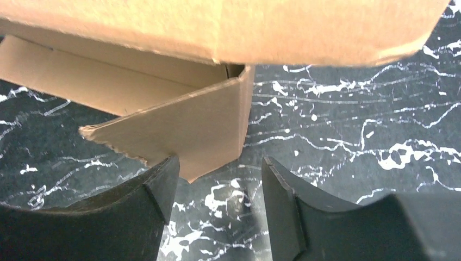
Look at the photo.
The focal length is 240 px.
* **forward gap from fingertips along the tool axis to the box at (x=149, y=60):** 12.3cm
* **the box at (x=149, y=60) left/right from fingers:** 7.1cm left
